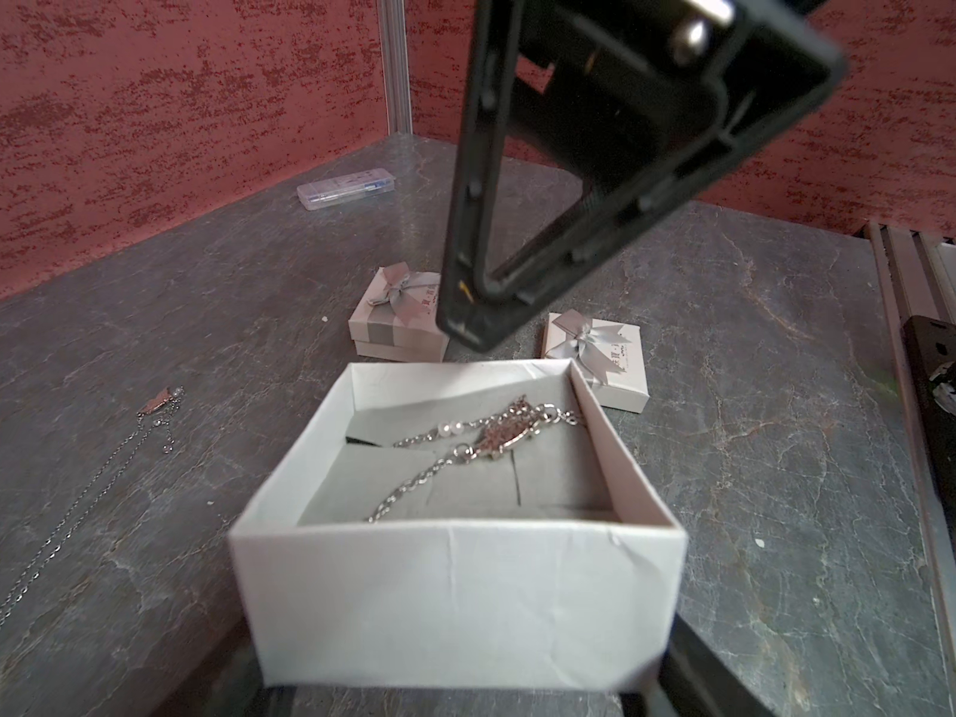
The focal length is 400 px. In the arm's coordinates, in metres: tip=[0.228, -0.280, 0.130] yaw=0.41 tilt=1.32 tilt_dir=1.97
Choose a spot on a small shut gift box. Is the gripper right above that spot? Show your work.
Small shut gift box: pixel (398, 315)
Spot straight below the gripper: (454, 707)
Error right in the picture ≈ -0.043 m
Error up in the picture ≈ 0.215 m
Picture right, in the arm's axes = (cos(yaw), sin(yaw)) = (cos(0.41), sin(0.41)) = (0.917, 0.399)
Picture up, in the arm's axes = (-sin(yaw), cos(yaw)) = (-0.399, 0.917)
Move = error right * picture right + error up * picture up = -0.043 * (0.917, 0.399) + 0.215 * (-0.399, 0.917) = (-0.125, 0.180) m
Target = tip + move = (0.228, -0.280) + (-0.125, 0.180) = (0.103, -0.100) m
Distance to move = sqrt((-0.125)^2 + 0.180^2) = 0.219 m
Lined up (within 0.02 m)? 0.219 >= 0.02, so no
